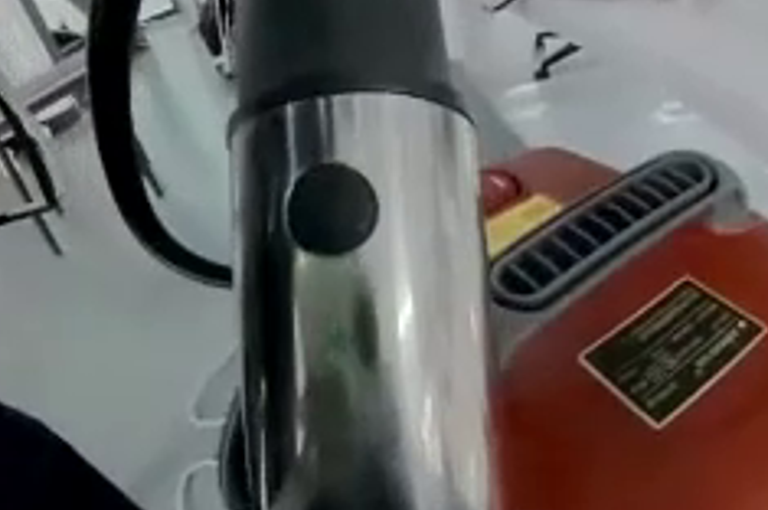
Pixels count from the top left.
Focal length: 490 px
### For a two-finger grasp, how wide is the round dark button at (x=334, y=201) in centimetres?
approximately 1.5 cm

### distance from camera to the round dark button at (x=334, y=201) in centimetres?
approximately 7.8 cm

